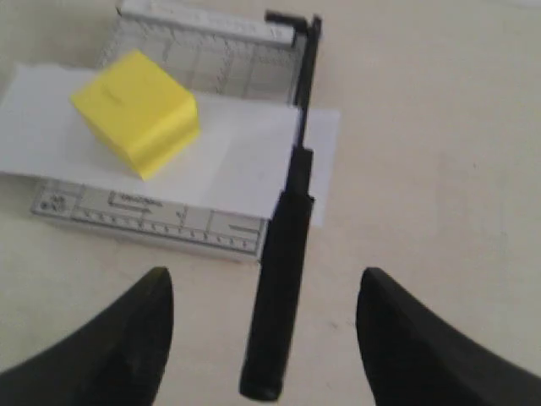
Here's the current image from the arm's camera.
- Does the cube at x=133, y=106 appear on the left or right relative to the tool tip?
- Left.
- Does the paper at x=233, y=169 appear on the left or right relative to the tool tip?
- Left.
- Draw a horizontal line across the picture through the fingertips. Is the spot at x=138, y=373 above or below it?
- Below.
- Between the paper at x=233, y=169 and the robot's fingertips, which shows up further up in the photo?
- The paper at x=233, y=169.
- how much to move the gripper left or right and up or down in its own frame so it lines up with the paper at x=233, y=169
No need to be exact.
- Left: 2 centimetres / down: 3 centimetres.
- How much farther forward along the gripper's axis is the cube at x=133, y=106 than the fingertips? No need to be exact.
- 19 centimetres.
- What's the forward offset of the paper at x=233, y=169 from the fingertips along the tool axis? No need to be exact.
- 22 centimetres.
